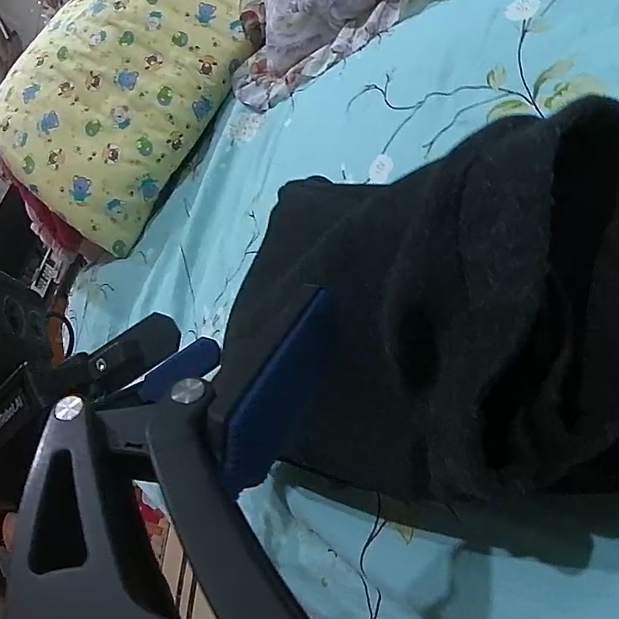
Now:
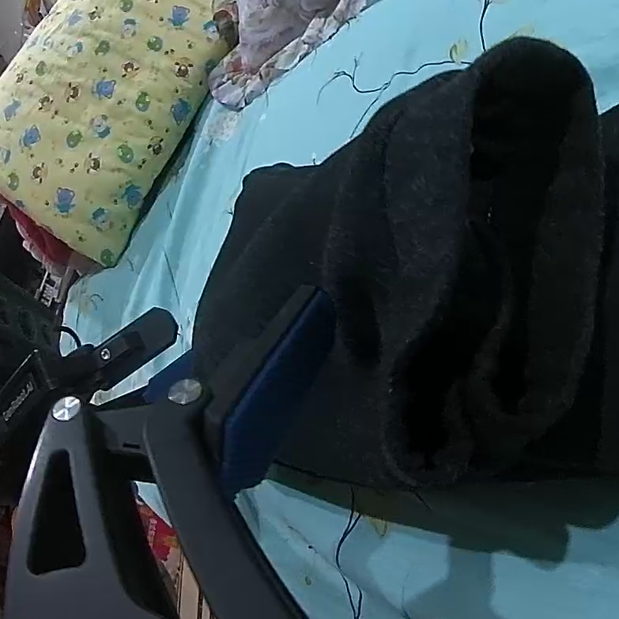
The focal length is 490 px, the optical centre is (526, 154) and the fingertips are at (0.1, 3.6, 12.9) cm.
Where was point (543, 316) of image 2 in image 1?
[594, 348]
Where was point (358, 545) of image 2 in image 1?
[381, 549]
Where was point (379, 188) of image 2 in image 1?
[454, 227]
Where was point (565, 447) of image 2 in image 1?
[606, 465]
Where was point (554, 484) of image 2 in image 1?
[586, 497]
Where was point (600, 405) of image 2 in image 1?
out of view
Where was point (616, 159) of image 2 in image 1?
out of view
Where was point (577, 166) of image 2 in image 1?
out of view
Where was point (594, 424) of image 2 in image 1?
out of view
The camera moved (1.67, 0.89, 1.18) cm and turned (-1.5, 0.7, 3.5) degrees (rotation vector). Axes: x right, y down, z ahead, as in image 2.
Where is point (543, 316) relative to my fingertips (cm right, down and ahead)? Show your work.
In image 1: (594, 348)
Lens distortion: too large to triangulate
Depth ≈ 12.0 cm
Right of the camera = (x - centre x) · depth / focal length = (543 - 526) · 12.0 / 490 = 0.4 cm
Down from the camera = (y - centre y) · depth / focal length = (316 - 154) · 12.0 / 490 = 4.0 cm
Offset = (right, down, depth) - fingertips = (0.4, 4.0, 12.0) - (0.1, 3.6, 12.9) = (0.3, 0.4, -0.9) cm
Between the fingers? yes
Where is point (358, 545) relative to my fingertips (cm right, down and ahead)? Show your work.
In image 1: (381, 549)
Lens distortion: too large to triangulate
Depth ≈ 15.2 cm
Right of the camera ≈ -7.3 cm
Down from the camera ≈ 17.0 cm
Offset = (right, down, depth) - fingertips = (-7.3, 17.0, 15.2) - (0.1, 3.6, 12.9) = (-7.4, 13.4, 2.3) cm
Between the fingers? no
